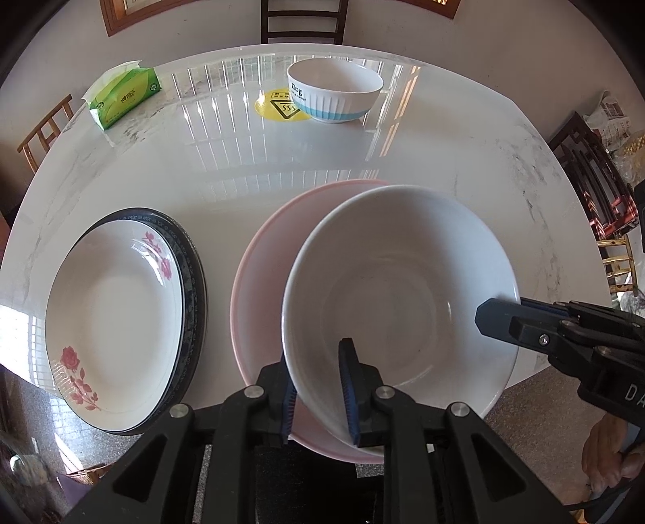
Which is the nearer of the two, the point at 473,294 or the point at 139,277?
the point at 473,294

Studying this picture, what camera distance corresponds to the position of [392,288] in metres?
0.134

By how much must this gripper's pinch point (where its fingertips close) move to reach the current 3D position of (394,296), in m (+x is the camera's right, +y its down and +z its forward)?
(0.043, -0.025, 0.004)

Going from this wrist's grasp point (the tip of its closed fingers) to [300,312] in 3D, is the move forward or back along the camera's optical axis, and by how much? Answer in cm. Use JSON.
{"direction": "back", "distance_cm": 3.7}

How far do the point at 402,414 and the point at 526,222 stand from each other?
349 mm

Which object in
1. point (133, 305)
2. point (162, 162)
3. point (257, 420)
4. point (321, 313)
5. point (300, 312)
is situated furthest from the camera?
point (162, 162)

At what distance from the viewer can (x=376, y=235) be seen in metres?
0.116

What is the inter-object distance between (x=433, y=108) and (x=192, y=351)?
46.8cm

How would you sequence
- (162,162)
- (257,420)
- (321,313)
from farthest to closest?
(162,162), (321,313), (257,420)

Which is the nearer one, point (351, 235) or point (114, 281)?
point (351, 235)

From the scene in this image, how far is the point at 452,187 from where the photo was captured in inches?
9.76

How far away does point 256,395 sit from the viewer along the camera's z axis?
0.075 m

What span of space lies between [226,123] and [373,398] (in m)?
0.326

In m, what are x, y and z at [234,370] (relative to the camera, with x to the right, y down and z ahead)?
(-0.062, 0.069, 0.169)

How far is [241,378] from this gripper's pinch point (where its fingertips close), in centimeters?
7.8

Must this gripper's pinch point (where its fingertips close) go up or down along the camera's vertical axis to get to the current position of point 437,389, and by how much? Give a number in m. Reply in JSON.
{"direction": "down", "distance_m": 0.029}

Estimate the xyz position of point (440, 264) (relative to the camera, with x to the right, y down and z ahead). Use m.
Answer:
(0.067, -0.008, 0.124)

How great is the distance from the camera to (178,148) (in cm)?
23.5

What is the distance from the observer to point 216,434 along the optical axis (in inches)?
2.23

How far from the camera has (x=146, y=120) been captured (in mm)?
256

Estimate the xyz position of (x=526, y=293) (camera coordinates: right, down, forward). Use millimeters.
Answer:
(246, 18, 214)

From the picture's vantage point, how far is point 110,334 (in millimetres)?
152

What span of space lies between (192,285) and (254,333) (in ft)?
0.247

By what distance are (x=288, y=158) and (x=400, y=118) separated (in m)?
0.186

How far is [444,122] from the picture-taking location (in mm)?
299

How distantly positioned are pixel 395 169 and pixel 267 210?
148 millimetres

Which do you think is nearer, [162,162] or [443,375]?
[443,375]
